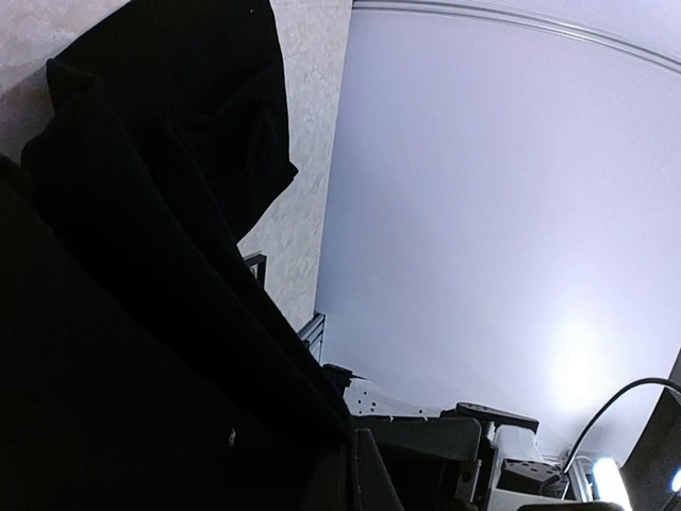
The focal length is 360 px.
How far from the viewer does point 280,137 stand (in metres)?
0.484

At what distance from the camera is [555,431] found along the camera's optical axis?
75.0 centimetres

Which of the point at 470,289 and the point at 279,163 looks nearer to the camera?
the point at 279,163

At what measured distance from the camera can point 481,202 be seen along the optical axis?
2.381 feet

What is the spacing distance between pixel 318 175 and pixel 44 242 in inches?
21.48

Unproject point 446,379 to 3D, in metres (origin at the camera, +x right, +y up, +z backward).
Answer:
(0.252, -0.297, -0.816)

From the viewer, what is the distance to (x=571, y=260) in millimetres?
682

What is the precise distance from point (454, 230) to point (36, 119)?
2.382 feet

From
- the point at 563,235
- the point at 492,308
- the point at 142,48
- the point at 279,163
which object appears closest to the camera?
the point at 142,48

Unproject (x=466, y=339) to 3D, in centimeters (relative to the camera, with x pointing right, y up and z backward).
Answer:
(28.5, -19.3, -78.5)

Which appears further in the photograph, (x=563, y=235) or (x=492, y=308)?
(x=492, y=308)

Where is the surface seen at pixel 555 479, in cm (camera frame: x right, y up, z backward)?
(17.7, -18.5, -22.9)

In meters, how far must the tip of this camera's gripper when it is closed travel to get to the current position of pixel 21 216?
0.207

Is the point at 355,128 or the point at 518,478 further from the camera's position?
the point at 355,128

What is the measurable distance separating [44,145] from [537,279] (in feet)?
2.680

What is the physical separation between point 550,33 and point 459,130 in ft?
1.028

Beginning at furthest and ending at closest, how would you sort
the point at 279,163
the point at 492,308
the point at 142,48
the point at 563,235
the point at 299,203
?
1. the point at 492,308
2. the point at 563,235
3. the point at 299,203
4. the point at 279,163
5. the point at 142,48

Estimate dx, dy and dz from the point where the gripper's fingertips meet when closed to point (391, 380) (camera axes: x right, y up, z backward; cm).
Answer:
(12.5, -25.6, -76.8)

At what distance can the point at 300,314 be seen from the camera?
0.724 m

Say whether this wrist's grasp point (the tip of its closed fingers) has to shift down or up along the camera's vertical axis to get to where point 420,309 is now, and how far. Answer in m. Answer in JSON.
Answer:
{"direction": "down", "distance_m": 0.073}

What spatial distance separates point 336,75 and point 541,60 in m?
0.433

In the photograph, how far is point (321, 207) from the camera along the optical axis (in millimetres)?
729

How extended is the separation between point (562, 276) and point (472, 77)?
45.9 centimetres

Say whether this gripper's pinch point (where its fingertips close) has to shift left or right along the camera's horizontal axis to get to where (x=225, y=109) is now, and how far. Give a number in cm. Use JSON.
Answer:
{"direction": "left", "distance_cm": 11.4}

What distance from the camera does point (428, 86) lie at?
28.17 inches

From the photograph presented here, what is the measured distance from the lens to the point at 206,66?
30.9cm

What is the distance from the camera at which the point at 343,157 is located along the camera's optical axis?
79.4 centimetres
